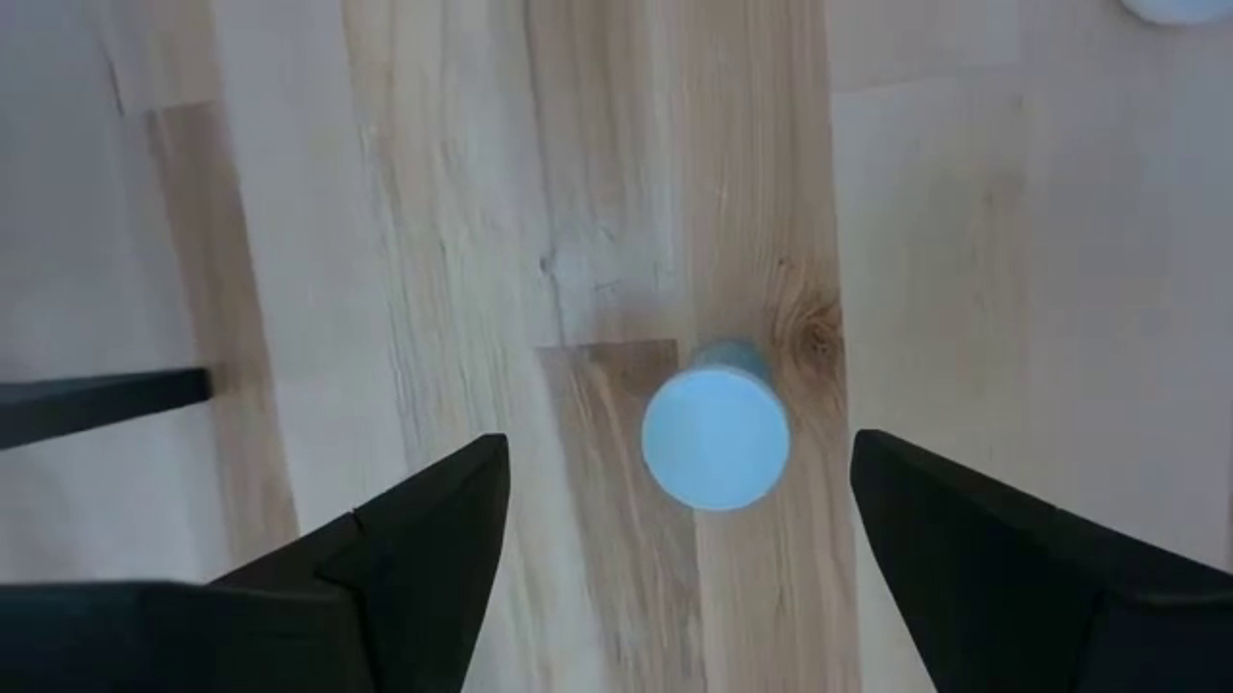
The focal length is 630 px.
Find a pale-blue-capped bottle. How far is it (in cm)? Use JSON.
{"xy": [717, 437], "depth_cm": 11.0}
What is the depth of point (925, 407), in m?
0.16
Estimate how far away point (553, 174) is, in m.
0.17
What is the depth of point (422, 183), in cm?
18.0
